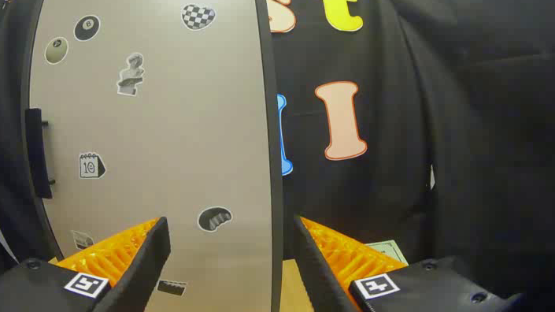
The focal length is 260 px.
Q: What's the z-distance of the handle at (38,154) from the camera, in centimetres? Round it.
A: Close to 22 cm.
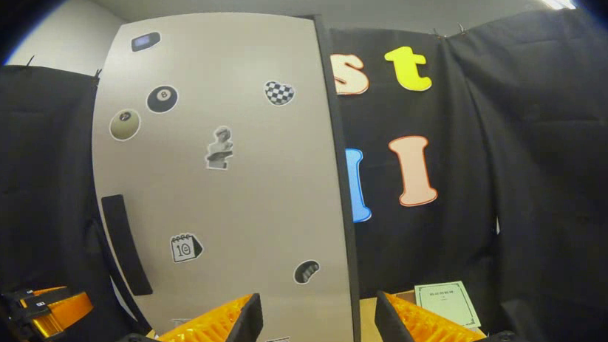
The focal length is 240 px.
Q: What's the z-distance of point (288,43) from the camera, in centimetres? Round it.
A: Close to 36 cm.
